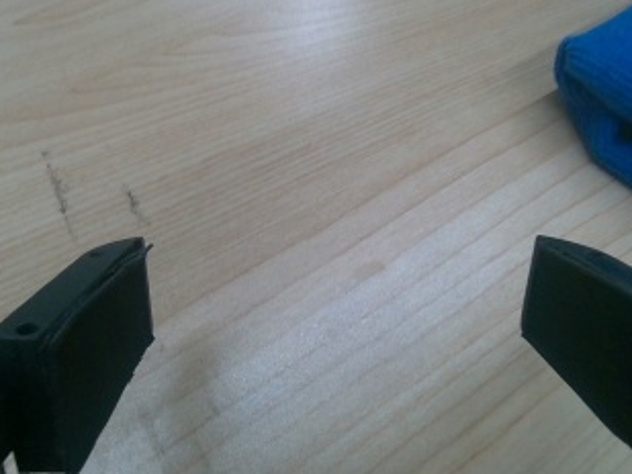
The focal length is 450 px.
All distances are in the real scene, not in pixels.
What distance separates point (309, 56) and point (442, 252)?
0.322 feet

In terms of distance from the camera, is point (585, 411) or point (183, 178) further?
point (183, 178)

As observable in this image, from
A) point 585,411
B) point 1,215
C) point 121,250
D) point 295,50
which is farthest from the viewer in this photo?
point 295,50

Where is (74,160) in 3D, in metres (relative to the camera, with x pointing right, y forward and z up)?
(-0.085, 0.150, 0.027)

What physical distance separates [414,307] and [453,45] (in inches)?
4.66

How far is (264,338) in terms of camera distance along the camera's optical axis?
0.123 metres

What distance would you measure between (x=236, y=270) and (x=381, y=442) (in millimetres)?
61

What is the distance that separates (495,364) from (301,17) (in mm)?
158

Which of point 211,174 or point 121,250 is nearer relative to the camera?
point 121,250

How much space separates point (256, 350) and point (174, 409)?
2.6cm

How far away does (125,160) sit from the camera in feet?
0.496

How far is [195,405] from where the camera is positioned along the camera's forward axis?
11.4 cm

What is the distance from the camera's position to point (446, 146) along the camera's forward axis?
160 millimetres

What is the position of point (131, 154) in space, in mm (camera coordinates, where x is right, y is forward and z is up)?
(-65, 153, 29)

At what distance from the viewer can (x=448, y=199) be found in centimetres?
14.9

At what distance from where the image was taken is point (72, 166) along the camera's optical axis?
14.9cm

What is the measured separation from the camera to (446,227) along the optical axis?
0.471ft

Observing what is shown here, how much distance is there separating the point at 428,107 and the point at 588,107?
0.172 feet

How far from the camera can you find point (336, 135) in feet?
0.526

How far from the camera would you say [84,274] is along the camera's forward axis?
0.243ft

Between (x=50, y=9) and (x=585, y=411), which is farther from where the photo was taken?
(x=50, y=9)

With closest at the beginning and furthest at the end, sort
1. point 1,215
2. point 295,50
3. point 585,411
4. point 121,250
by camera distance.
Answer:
1. point 121,250
2. point 585,411
3. point 1,215
4. point 295,50

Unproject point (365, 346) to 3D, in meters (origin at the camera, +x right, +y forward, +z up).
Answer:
(0.013, 0.124, -0.030)
